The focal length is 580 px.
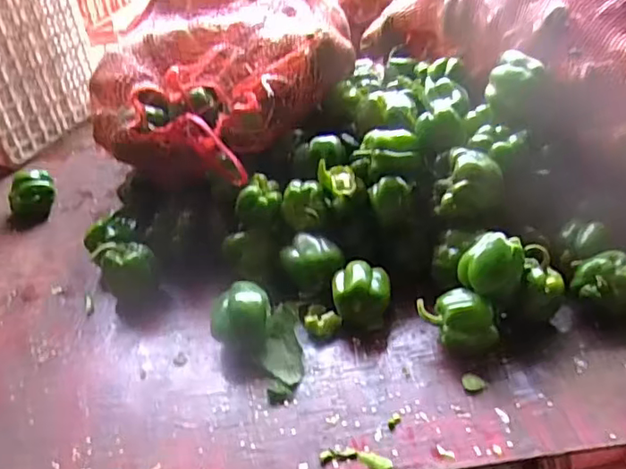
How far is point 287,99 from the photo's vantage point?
881 mm

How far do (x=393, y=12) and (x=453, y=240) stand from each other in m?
0.595

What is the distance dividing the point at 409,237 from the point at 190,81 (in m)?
0.405

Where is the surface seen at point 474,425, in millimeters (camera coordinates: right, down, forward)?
(175, 207, 632)

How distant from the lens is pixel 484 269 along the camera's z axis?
27.15 inches

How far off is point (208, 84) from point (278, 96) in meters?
0.114

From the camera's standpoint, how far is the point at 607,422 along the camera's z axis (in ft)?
2.044

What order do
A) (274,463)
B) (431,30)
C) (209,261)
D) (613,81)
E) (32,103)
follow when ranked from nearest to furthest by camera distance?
(274,463), (613,81), (209,261), (431,30), (32,103)

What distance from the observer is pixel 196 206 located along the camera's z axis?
0.900m

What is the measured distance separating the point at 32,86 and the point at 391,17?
0.762 metres

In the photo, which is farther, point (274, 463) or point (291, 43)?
point (291, 43)

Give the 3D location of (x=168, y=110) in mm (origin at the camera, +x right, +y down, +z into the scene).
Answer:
(-228, -195, 921)

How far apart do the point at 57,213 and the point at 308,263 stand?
0.552 m

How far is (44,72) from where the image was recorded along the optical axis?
49.77 inches

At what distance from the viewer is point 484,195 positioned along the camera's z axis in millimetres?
757

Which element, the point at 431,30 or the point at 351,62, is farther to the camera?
the point at 431,30

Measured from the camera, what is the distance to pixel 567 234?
0.783 meters

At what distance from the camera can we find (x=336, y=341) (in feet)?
2.500

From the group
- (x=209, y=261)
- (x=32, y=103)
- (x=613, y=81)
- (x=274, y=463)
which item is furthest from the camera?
(x=32, y=103)

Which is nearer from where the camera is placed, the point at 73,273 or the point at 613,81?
the point at 613,81

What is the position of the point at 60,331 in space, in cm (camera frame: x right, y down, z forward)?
(-35.2, 13.5, 81.3)

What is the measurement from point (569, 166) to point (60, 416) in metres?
0.745

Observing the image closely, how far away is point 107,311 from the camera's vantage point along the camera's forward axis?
0.851 metres
